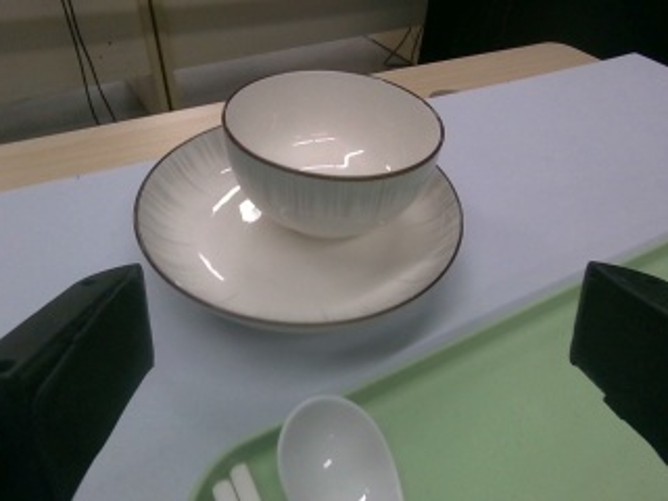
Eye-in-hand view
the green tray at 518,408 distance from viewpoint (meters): 0.204
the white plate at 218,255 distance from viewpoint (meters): 0.253
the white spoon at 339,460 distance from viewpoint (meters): 0.169
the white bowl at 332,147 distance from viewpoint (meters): 0.285
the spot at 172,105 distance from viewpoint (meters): 1.415
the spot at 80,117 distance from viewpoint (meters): 1.569
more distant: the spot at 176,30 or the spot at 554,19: spot at 176,30
